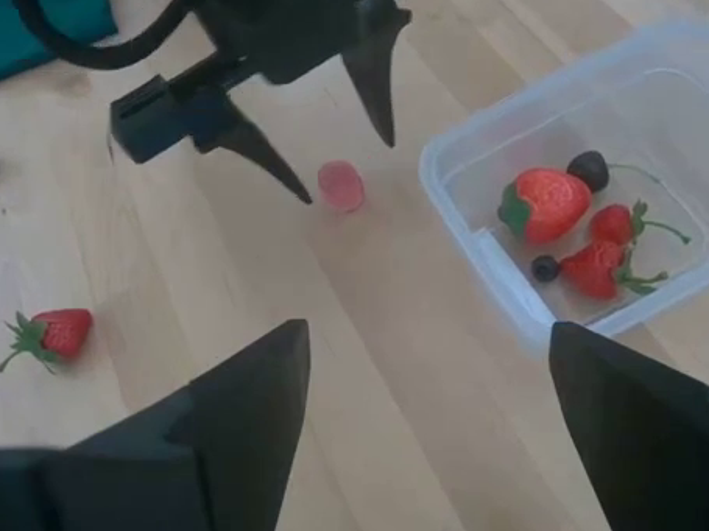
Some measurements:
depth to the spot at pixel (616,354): 8 cm
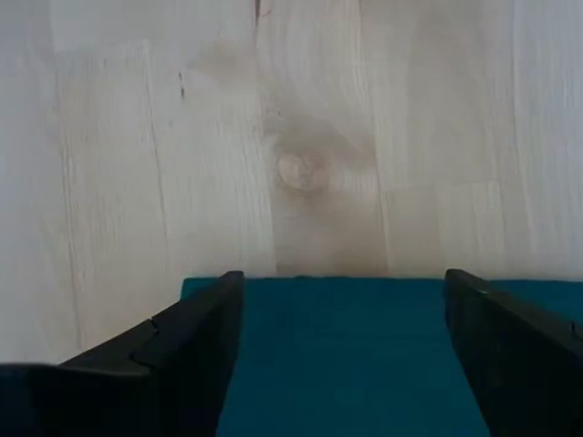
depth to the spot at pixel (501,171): 15 cm
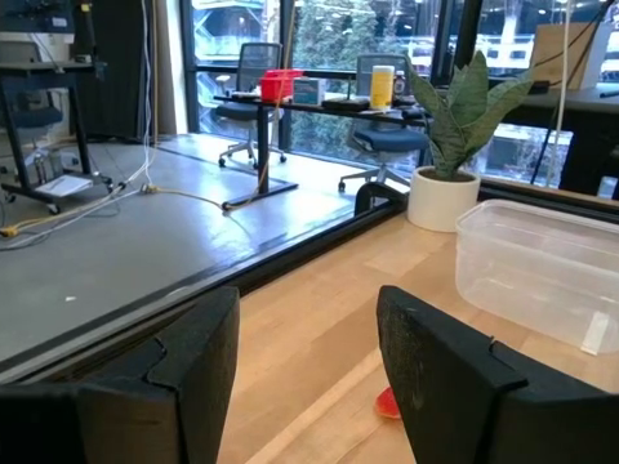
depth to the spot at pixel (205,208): 302 cm
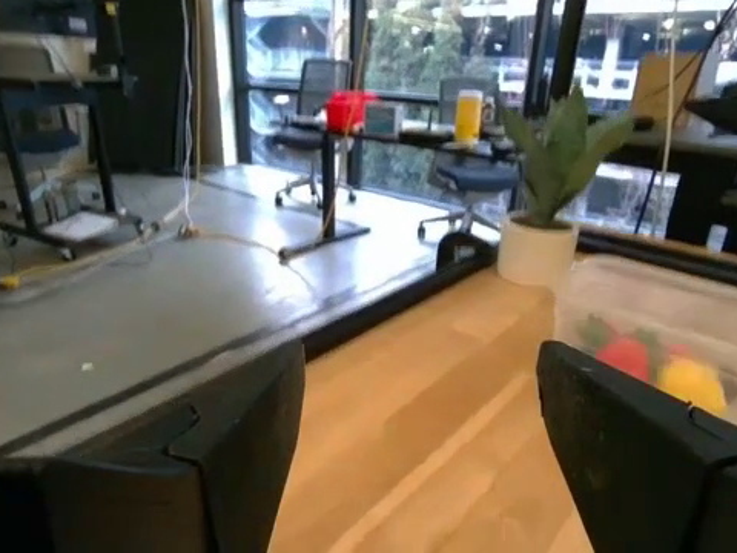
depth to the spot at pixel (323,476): 32 cm
